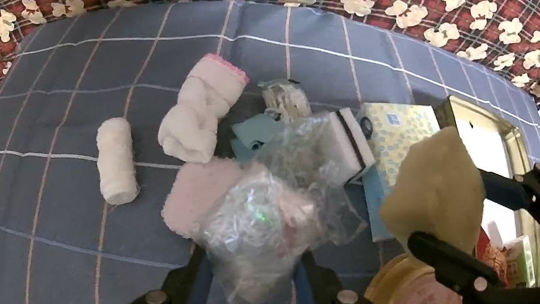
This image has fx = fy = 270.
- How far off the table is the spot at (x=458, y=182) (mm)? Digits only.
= 142
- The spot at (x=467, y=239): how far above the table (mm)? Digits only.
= 134
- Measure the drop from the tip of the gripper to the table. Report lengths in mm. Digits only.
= 103
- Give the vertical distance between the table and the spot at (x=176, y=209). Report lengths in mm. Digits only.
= 29
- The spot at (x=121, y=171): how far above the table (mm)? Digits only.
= 23
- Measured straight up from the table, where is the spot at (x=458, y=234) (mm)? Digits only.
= 136
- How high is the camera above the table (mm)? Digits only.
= 237
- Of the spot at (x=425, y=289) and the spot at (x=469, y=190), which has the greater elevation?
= spot at (x=469, y=190)
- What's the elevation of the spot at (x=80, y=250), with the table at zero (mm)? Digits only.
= 0
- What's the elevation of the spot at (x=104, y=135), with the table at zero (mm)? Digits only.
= 25
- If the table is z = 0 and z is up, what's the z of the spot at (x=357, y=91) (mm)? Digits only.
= 0
